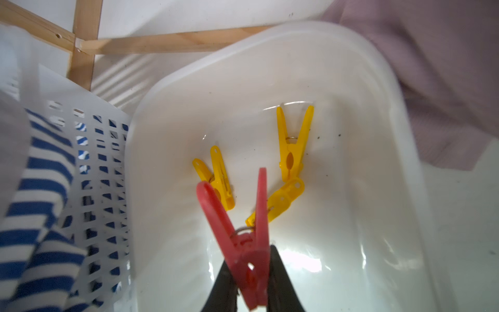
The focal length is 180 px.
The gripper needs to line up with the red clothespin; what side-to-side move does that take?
left 0.6 centimetres

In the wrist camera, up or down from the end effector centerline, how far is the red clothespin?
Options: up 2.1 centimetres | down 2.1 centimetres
up 2.1 centimetres

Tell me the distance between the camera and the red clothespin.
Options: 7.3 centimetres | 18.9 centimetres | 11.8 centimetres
7.3 centimetres

